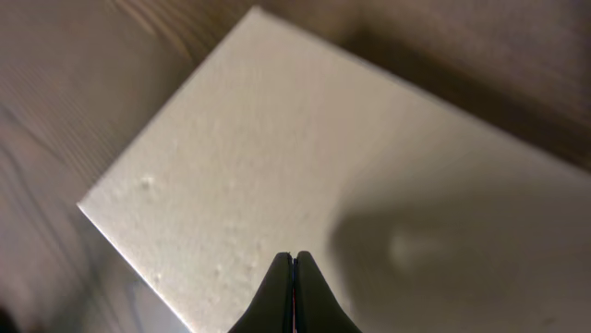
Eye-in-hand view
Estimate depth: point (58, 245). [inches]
13.2 in
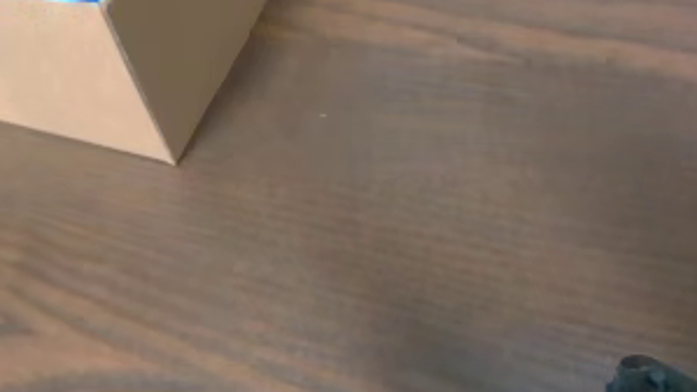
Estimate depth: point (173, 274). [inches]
12.1 in
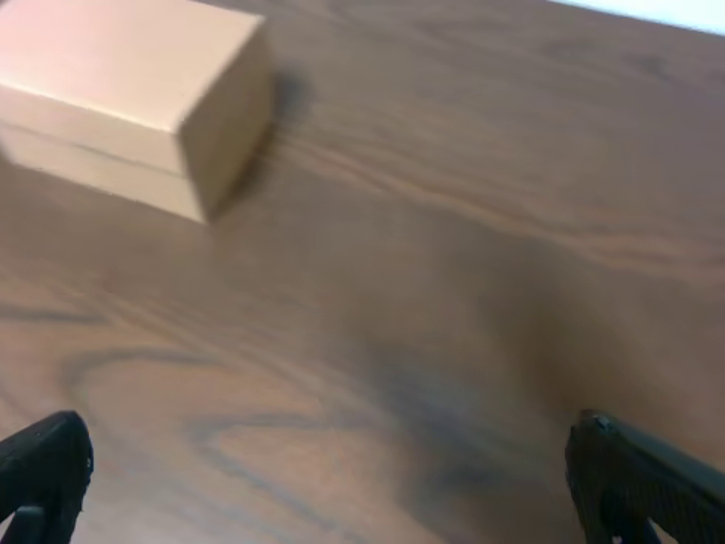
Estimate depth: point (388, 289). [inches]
14.3 in
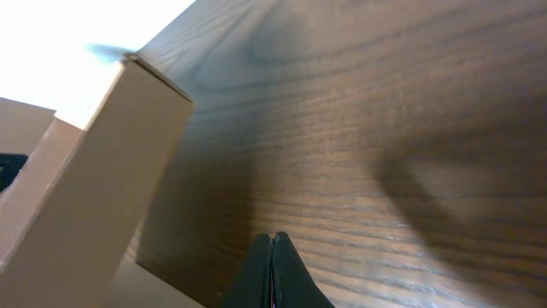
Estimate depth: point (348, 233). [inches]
5.5 in
